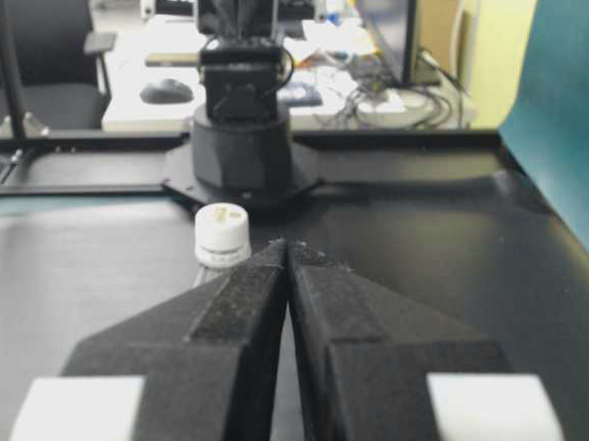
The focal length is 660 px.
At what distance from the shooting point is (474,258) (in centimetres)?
70.3

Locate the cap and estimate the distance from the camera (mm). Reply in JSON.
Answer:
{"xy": [221, 235], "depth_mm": 371}

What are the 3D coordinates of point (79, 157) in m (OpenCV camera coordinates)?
(-0.314, -0.093, 0.959)

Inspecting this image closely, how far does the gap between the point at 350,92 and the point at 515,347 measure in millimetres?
750

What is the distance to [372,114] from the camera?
1161 millimetres

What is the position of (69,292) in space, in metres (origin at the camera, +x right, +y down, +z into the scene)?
(-0.226, 0.073, 0.655)

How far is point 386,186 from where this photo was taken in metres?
0.862

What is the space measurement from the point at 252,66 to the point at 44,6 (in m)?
1.598

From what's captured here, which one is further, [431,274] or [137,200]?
[137,200]

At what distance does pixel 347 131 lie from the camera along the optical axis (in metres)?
0.980

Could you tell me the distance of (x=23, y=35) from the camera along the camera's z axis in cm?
205.4

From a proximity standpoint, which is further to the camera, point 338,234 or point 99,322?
point 338,234

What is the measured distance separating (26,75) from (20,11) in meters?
0.197

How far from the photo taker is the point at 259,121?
0.746 m

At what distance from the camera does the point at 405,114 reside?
1.172 metres

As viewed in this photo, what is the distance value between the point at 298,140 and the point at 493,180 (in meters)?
0.284

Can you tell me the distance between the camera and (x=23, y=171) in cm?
91.7

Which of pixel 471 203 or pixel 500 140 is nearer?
pixel 471 203
